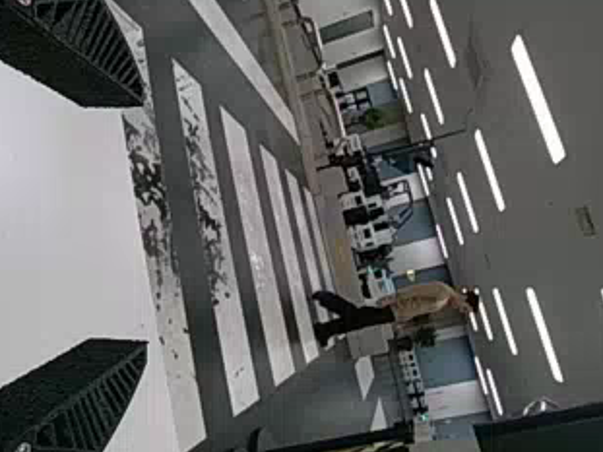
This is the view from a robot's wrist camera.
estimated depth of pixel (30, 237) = 0.4 m
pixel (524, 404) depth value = 8.1 m
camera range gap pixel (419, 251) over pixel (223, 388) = 12.7 m
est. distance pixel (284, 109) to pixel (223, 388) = 4.8 m
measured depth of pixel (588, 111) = 3.1 m
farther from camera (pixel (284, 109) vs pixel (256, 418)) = pixel (284, 109)
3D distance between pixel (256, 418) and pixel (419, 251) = 13.2 m
